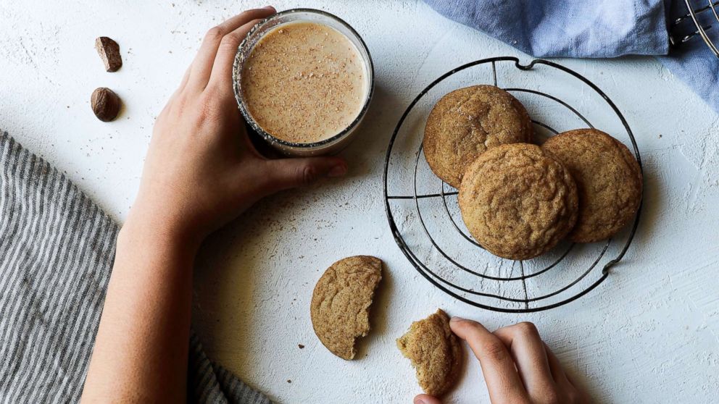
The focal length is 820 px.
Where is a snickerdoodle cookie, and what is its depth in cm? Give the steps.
Location: (518, 201)
Edge pixels: (464, 178), (573, 224)
Size in pixels = sqrt((573 - 464)^2 + (224 - 178)^2) = 118 px
True size: about 7.3 cm
Depth = focal length * true size / size in pixels = 820 * 7.3 / 118 = 50.7 cm
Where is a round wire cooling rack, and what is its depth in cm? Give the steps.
Location: (454, 243)
Edge pixels: (400, 117), (567, 302)
Size in pixels = sqrt((567 - 400)^2 + (302 - 117)^2) = 249 px
True size: about 16.8 cm
Depth = focal length * true size / size in pixels = 820 * 16.8 / 249 = 55.3 cm
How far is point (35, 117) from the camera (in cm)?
57.6
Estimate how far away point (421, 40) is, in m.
0.573
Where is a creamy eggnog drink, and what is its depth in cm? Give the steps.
Location: (304, 82)
Edge pixels: (240, 85), (365, 79)
Size in pixels = sqrt((365 - 240)^2 + (85 - 79)^2) = 125 px
True size: about 7.8 cm
Depth = focal length * true size / size in pixels = 820 * 7.8 / 125 = 51.2 cm
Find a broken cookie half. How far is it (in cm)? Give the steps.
Location: (345, 303)
Edge pixels: (330, 351), (359, 255)
Size in pixels = sqrt((359 - 330)^2 + (351 - 255)^2) = 100 px
True size: about 6.6 cm
Depth = focal length * true size / size in pixels = 820 * 6.6 / 100 = 54.1 cm
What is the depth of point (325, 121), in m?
0.511
